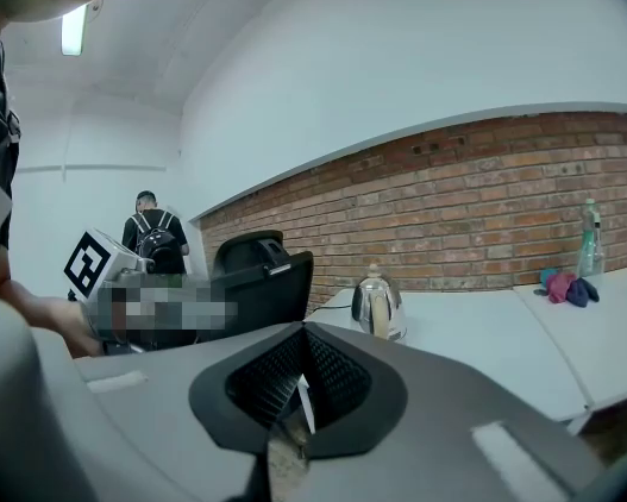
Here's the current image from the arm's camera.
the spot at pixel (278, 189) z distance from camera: 1164 millimetres
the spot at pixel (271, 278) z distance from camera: 615 millimetres
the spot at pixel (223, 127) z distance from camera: 1231 millimetres
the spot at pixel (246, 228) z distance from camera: 1446 millimetres
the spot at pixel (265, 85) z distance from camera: 893 millimetres
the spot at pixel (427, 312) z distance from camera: 592 millimetres
